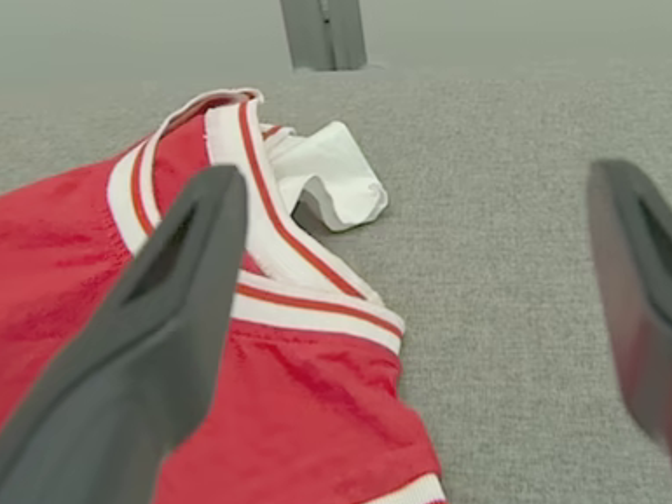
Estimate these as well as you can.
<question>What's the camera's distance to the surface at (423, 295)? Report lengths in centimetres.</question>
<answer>Estimated at 32.3 centimetres.</answer>
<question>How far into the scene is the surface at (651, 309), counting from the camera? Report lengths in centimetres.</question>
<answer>It's about 8.4 centimetres away.</answer>
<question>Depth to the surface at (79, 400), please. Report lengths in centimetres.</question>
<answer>It's 7.7 centimetres away.</answer>
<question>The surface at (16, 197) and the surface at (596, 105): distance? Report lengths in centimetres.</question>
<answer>27.7 centimetres</answer>
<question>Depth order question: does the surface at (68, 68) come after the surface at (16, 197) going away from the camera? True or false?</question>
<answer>true</answer>
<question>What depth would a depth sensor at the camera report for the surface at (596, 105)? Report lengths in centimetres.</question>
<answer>That's 42.9 centimetres.</answer>
